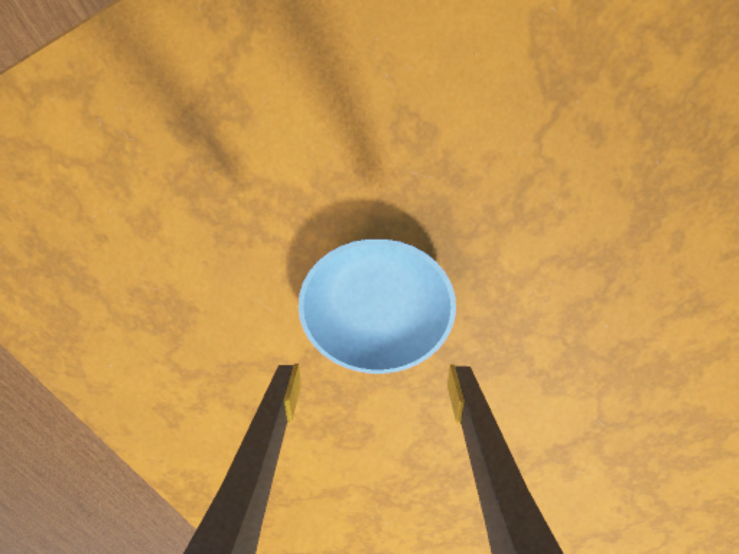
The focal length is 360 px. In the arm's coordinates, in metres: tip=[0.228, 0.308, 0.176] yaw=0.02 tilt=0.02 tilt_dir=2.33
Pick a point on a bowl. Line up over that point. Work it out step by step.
Bowl: at (377, 306)
Spot straight below the gripper: (375, 286)
Gap right in the picture ≈ 0.001 m
Gap up in the picture ≈ -0.014 m
Picture right, in the arm's axes = (cos(yaw), sin(yaw)) = (cos(0.02), sin(0.02)) = (1.000, 0.020)
Picture up, in the arm's axes = (-sin(yaw), cos(yaw)) = (-0.020, 1.000)
Move = gap right × picture right + gap up × picture up = 0.001 × (1.000, 0.020) + (-0.014) × (-0.020, 1.000) = (0.001, -0.014) m
Goal = tip + move = (0.228, 0.308) + (0.001, -0.014) = (0.229, 0.294) m
Length of the move = √(0.001² + (-0.014)²) = 0.014 m
Lined up before the move (within 0.02 m)? 0.014 < 0.02, so yes
